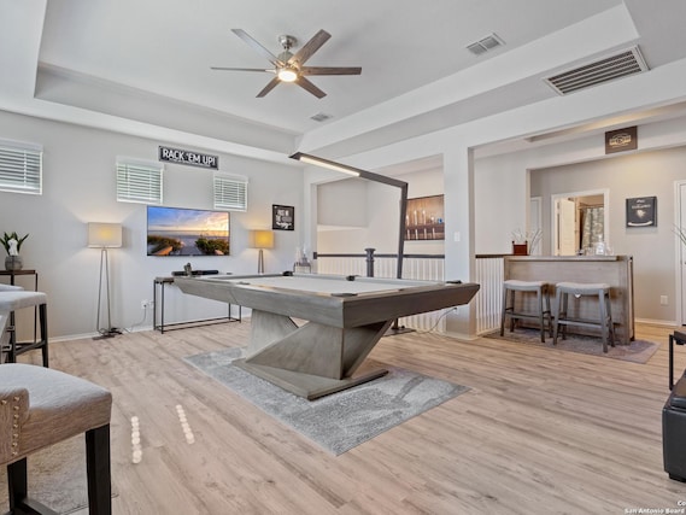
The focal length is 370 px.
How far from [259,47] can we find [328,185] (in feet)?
15.9

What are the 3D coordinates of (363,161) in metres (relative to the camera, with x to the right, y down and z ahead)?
(0.33, -1.57, 6.11)

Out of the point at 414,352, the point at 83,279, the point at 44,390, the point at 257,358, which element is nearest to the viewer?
the point at 44,390

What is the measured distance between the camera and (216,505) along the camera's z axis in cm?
158

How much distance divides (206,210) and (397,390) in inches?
169

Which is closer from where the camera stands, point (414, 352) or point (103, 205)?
point (414, 352)

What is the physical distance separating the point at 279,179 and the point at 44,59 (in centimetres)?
361

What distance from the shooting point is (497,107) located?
4246 mm

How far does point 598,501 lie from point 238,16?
13.0 ft

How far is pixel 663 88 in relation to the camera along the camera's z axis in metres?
3.35

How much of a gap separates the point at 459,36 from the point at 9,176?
508 cm

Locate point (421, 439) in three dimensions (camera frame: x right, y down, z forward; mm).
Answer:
(445, 1035, 2132)

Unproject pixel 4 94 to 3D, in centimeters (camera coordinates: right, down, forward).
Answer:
(-352, -169, 388)

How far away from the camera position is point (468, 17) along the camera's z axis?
3.11 meters

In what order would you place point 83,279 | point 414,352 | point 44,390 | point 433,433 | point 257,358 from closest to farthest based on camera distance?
point 44,390, point 433,433, point 257,358, point 414,352, point 83,279

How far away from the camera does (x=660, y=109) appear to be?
435 centimetres

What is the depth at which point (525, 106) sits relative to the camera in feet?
13.8

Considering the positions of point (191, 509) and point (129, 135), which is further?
point (129, 135)

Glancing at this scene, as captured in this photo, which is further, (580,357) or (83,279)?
(83,279)

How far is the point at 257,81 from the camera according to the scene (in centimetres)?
435

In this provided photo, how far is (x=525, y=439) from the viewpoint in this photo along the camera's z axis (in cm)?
212

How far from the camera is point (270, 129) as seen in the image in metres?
5.99

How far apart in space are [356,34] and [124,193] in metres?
3.70
